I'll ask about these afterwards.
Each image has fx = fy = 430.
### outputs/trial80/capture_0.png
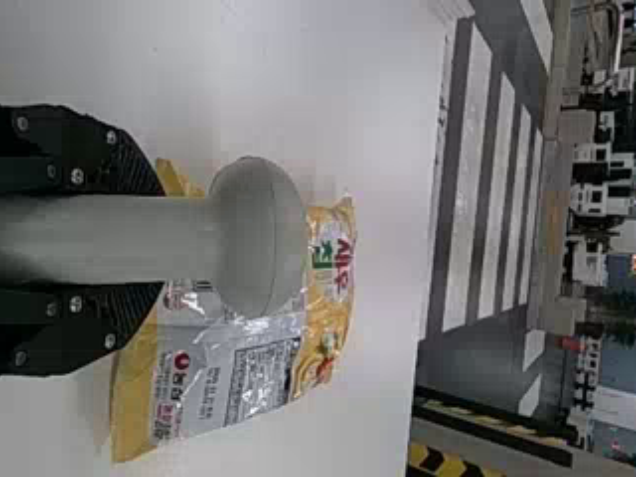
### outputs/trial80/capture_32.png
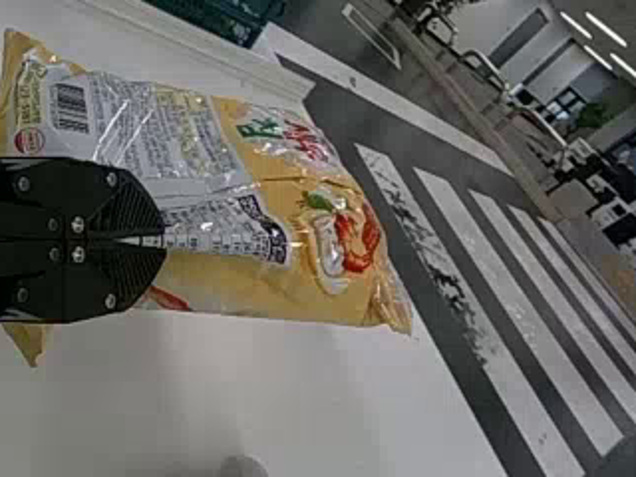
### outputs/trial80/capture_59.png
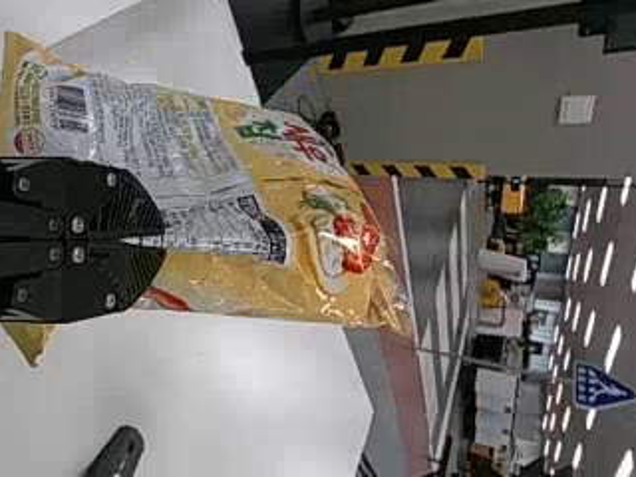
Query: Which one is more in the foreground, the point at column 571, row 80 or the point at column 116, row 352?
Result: the point at column 116, row 352
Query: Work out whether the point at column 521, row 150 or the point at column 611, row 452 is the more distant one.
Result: the point at column 611, row 452
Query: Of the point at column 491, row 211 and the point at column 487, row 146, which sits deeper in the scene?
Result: the point at column 491, row 211
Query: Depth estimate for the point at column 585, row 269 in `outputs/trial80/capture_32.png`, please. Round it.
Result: 535cm
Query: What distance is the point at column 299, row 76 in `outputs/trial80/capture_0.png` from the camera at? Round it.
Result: 40cm
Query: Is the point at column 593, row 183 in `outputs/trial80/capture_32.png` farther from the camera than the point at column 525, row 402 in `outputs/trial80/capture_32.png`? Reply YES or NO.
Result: YES
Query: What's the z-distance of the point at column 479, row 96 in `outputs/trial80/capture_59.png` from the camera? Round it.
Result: 202cm
